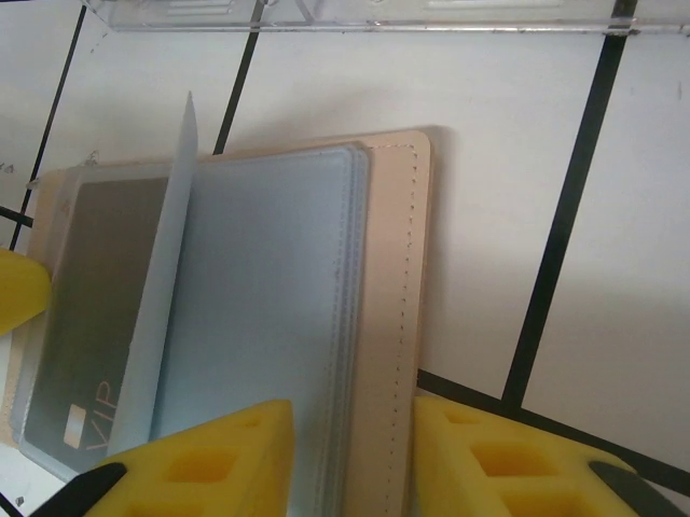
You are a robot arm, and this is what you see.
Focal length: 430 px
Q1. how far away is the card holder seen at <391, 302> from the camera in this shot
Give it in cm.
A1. around 9.3 cm

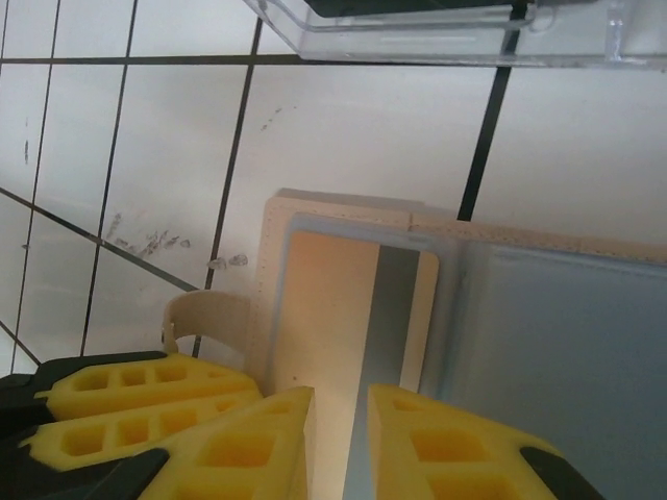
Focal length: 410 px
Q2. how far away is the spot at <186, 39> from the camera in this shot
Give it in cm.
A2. around 18.9 cm

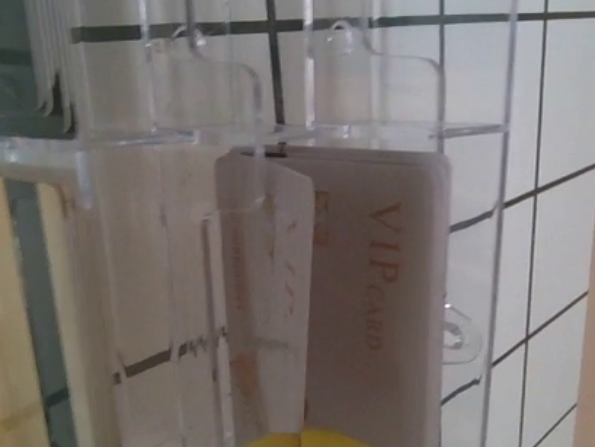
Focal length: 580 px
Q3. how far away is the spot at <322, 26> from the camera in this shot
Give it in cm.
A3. around 21.0 cm

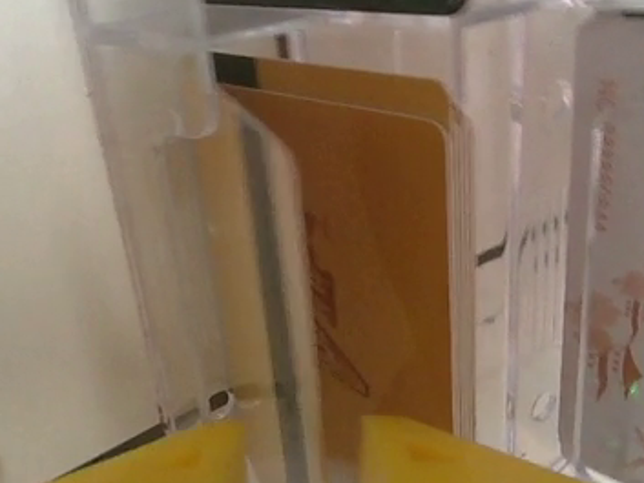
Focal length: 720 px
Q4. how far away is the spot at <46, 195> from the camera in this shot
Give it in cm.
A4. around 11.7 cm

